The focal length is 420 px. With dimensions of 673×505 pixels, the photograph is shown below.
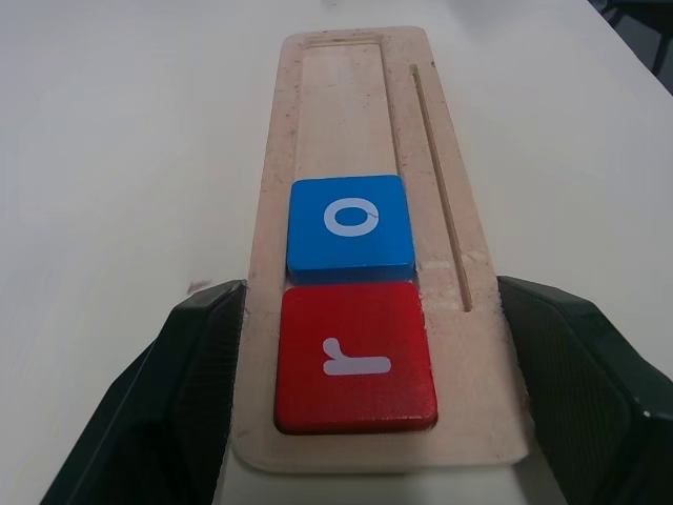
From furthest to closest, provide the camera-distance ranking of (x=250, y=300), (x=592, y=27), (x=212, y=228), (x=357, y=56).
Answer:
(x=592, y=27)
(x=357, y=56)
(x=212, y=228)
(x=250, y=300)

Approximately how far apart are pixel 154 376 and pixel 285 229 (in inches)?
2.34

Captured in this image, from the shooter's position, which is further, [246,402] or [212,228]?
[212,228]

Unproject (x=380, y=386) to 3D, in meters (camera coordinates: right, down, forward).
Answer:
(0.009, 0.026, 0.082)

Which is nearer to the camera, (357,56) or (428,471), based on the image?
(428,471)

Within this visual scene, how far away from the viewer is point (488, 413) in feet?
0.277

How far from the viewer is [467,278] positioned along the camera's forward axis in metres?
0.105

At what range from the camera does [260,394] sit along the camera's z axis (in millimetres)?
87

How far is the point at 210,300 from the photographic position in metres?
0.084

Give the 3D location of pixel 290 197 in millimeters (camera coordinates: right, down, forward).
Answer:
(-13, -16, 119)

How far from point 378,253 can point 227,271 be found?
47mm

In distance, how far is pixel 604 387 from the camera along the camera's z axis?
6.3cm

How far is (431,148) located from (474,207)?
28mm

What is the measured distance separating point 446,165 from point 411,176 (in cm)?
1.2

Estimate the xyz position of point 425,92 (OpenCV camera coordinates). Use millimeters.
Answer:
(33, -60, 153)

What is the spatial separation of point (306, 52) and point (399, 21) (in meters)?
0.064

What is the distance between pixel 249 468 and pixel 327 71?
143 mm

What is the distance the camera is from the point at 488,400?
8.6 cm

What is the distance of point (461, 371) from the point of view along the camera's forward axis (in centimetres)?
9.0

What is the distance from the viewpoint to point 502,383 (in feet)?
0.289

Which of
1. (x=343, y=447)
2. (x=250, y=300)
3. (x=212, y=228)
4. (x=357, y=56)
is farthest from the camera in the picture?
(x=357, y=56)

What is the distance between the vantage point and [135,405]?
0.061 meters
